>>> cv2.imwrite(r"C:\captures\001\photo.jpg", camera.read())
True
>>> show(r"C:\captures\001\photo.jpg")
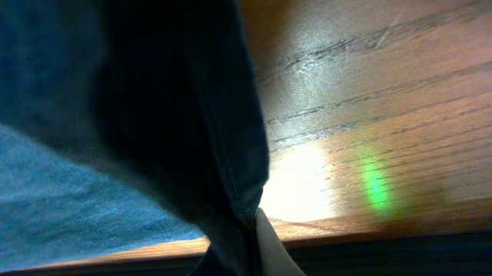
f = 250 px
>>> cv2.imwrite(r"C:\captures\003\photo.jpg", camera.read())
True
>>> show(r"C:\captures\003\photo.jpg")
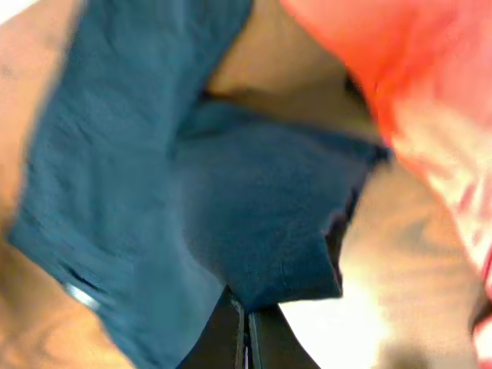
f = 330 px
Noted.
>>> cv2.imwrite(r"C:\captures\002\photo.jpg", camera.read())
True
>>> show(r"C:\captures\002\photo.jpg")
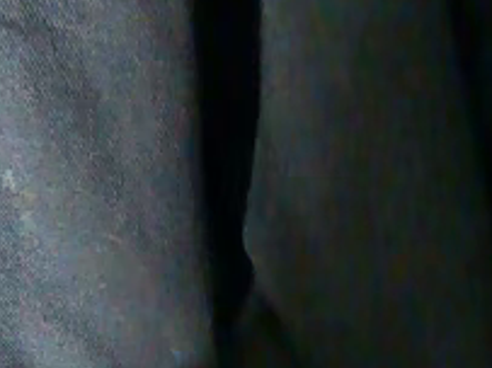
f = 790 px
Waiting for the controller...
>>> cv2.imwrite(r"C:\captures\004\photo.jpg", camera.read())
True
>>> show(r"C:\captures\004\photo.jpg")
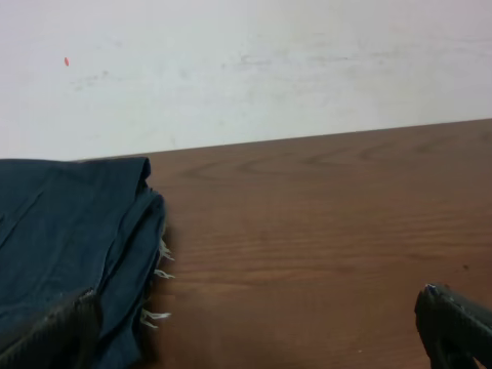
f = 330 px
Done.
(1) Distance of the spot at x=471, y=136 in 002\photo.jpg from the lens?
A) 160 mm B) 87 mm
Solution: B) 87 mm
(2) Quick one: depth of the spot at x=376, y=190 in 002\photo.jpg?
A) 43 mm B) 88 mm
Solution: B) 88 mm
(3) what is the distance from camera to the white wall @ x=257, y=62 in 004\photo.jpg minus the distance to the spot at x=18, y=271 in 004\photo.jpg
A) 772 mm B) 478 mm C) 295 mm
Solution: C) 295 mm
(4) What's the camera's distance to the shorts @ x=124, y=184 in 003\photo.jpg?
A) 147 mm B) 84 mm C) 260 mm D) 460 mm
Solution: D) 460 mm
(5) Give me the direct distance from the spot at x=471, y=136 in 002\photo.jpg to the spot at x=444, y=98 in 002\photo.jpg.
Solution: 5 mm.
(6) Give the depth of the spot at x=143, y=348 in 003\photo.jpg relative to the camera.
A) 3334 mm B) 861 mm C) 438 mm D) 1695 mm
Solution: C) 438 mm
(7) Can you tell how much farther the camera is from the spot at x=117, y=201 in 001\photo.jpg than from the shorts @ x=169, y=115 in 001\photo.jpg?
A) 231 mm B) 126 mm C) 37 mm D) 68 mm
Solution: C) 37 mm
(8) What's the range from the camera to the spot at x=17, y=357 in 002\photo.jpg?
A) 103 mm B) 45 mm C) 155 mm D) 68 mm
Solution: A) 103 mm
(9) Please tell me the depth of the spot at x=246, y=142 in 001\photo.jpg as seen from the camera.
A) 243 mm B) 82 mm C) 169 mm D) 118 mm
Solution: B) 82 mm
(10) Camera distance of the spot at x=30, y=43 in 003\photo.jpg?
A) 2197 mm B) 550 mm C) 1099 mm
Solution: B) 550 mm
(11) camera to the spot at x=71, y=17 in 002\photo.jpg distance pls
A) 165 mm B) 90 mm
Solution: B) 90 mm
